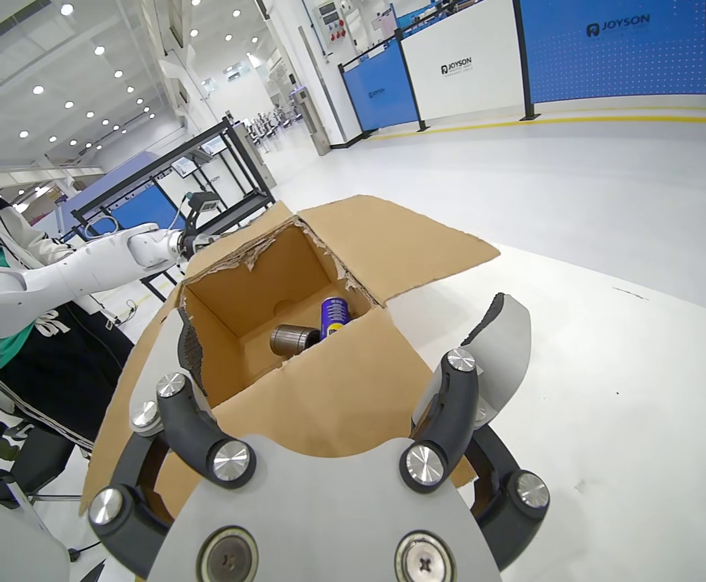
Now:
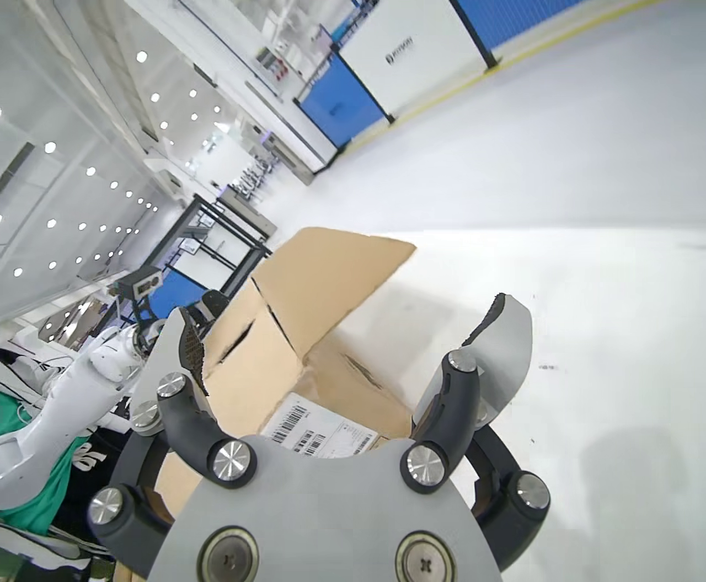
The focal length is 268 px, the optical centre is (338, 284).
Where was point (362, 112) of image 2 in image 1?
[398, 107]
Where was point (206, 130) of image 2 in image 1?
[235, 56]
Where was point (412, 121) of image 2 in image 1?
[441, 136]
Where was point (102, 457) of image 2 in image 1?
[65, 329]
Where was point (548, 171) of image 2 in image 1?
[538, 227]
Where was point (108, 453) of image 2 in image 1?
[73, 327]
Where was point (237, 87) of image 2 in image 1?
[289, 28]
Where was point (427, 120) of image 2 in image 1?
[453, 141]
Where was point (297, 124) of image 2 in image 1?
[331, 90]
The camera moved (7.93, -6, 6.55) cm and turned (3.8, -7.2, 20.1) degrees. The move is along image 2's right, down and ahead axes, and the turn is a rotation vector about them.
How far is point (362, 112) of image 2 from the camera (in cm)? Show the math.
Match in image 1: (398, 107)
Lens distortion: too large to triangulate
Estimated depth: about 371.9 cm
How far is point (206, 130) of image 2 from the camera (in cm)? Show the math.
Match in image 1: (235, 56)
Lens distortion: too large to triangulate
Estimated depth: about 498.9 cm
